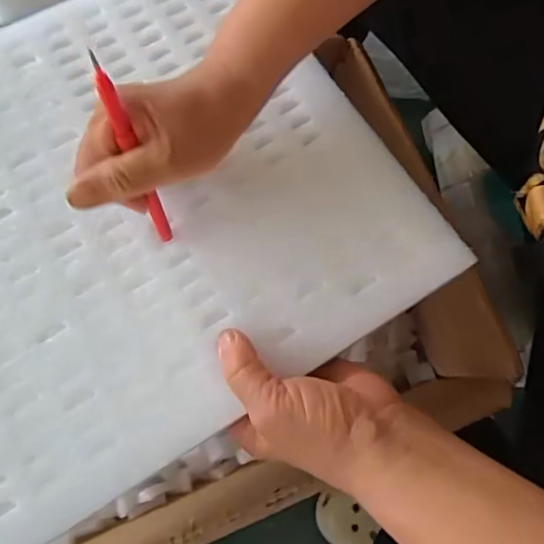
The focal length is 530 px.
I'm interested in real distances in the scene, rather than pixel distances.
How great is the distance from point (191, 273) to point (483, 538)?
209 millimetres

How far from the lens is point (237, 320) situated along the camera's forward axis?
329 mm

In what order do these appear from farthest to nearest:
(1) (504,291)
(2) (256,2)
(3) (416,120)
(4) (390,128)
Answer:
(3) (416,120)
(1) (504,291)
(4) (390,128)
(2) (256,2)

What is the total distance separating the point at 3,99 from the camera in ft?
1.206

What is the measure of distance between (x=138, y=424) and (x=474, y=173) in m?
0.449

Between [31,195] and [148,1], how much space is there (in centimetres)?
17.8

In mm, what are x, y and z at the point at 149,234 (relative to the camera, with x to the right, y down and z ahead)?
(-81, -26, 347)

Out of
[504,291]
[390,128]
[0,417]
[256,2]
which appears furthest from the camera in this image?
[504,291]

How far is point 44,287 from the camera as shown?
337mm

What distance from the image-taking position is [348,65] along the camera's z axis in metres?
0.424

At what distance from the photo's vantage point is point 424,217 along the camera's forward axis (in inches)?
13.29

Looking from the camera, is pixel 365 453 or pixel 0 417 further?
pixel 0 417

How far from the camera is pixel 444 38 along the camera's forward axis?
0.435 m

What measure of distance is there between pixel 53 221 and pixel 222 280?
12.1 cm

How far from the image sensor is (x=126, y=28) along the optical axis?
1.267 feet

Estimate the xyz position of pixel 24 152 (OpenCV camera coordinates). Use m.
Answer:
(-0.174, -0.085, 0.359)

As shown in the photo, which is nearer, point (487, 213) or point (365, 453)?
point (365, 453)

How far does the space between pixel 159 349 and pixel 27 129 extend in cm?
18.6

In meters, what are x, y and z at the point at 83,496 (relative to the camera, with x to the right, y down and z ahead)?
(-0.102, 0.119, 0.302)

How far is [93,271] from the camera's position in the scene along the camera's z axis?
1.116 feet

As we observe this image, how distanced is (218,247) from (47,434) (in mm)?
146

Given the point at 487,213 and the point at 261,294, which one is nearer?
the point at 261,294

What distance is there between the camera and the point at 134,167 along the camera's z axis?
28.1cm
